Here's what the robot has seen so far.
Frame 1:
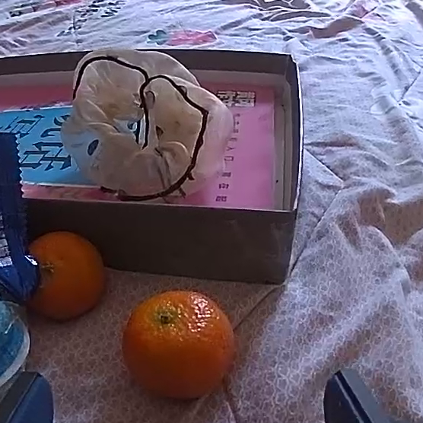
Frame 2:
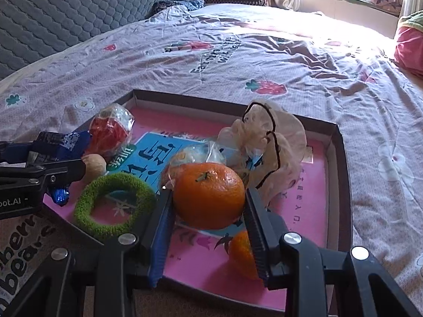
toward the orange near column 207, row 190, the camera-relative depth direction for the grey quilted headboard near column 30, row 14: closer
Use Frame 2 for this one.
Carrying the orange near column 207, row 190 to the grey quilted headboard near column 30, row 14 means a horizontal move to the left in the frame.
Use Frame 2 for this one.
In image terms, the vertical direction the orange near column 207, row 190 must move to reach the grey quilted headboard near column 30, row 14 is up.
